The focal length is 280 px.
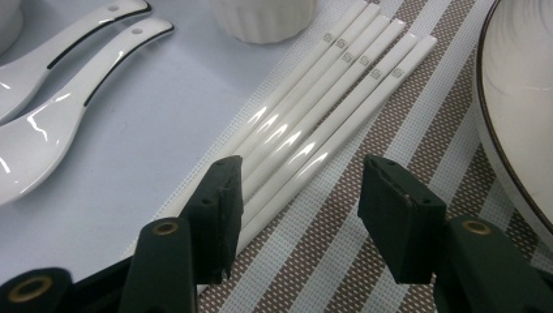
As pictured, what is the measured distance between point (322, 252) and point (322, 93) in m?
0.07

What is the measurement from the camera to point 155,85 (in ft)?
0.50

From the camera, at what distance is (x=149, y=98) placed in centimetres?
15.0

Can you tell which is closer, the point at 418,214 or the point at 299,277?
the point at 418,214

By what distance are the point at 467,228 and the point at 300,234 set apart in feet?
0.22

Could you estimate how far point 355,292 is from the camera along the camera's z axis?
0.11m

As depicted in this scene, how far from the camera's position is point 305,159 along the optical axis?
0.13m

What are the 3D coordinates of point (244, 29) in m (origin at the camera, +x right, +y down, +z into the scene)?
(-0.016, -0.065, 0.145)

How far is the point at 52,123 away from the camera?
0.14 m

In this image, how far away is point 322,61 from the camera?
5.66 inches

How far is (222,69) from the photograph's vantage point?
0.504 feet

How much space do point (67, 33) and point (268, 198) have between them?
5.70 inches

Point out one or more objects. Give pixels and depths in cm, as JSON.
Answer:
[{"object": "white chopsticks", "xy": [316, 110], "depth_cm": 13.5}]

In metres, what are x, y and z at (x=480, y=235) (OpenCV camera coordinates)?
(0.046, 0.018, 0.063)

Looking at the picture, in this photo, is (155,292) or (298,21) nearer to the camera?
(155,292)

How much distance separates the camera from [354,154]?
13.1 cm

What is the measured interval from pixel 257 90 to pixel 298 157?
0.04m

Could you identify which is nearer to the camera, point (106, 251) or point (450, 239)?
point (450, 239)
